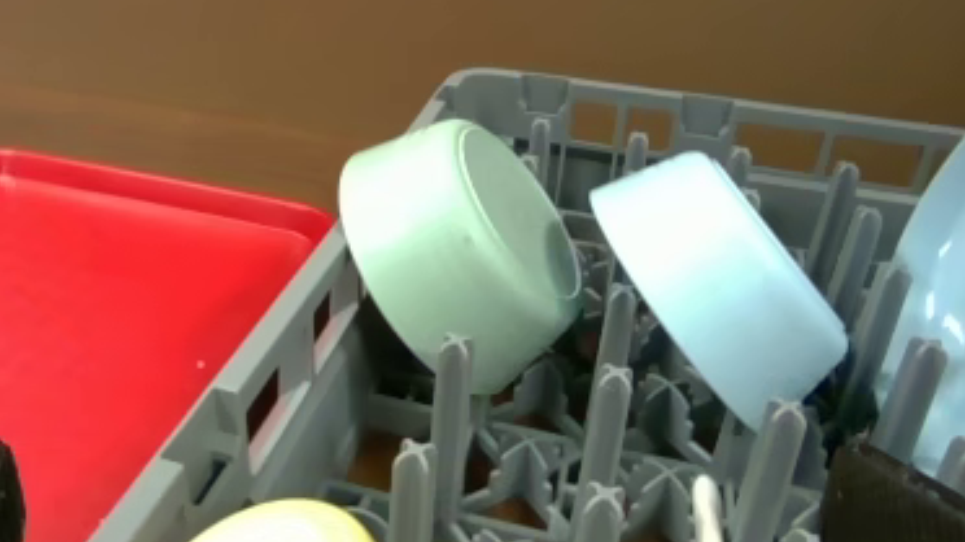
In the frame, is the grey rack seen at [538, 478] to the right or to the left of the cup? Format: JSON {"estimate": "left"}
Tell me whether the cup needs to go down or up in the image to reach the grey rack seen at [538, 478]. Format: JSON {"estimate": "down"}
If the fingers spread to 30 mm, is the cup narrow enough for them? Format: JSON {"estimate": false}
